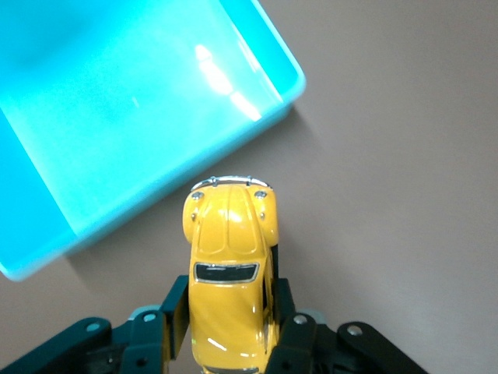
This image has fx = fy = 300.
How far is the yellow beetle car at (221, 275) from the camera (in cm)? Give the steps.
Actual size ≈ 3.9 cm
Endpoints: (189, 278), (273, 272)
Size in the image = √((273 − 189)² + (278 − 272)²) = 84 px
Distance from the camera = focal length × actual size / size in the image = 300 × 3.9 / 84 = 13.9 cm
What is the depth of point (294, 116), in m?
0.342
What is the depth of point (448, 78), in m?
0.328
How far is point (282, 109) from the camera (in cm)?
29.4
